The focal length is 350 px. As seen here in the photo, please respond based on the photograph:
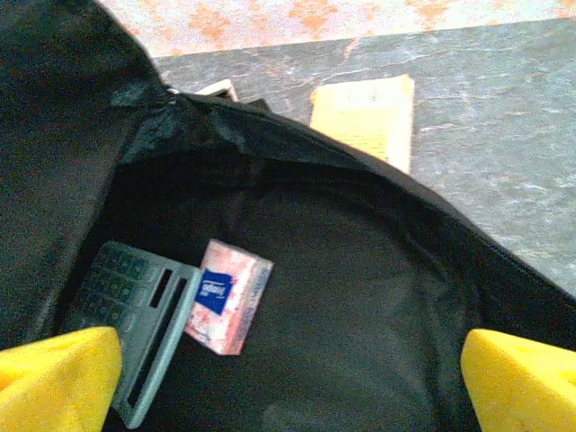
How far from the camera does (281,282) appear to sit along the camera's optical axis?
289 mm

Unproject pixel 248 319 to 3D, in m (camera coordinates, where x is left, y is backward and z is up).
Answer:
(0.034, -0.275, -0.083)

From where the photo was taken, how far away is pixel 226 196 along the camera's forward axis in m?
0.331

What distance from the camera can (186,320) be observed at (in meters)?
0.265

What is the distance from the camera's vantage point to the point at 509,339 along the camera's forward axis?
83 mm

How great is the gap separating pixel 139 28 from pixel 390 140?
1.303 feet

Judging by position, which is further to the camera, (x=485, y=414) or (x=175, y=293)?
(x=175, y=293)

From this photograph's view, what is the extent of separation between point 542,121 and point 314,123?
0.229 meters

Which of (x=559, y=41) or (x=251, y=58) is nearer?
(x=559, y=41)

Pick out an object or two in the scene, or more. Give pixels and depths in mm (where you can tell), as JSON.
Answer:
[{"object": "small pink packet", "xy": [229, 295], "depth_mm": 264}, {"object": "bag", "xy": [378, 297]}, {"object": "grey-green calculator", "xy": [135, 311]}]

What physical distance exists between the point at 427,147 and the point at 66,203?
324 mm

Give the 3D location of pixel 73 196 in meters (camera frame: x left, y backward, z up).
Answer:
(0.103, -0.165, 0.008)

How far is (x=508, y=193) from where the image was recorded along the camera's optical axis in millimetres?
324

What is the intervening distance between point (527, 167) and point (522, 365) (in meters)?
0.323

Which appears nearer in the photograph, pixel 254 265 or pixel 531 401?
pixel 531 401

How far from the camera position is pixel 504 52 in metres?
0.394

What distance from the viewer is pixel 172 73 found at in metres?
0.503

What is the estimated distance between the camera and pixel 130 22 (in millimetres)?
491
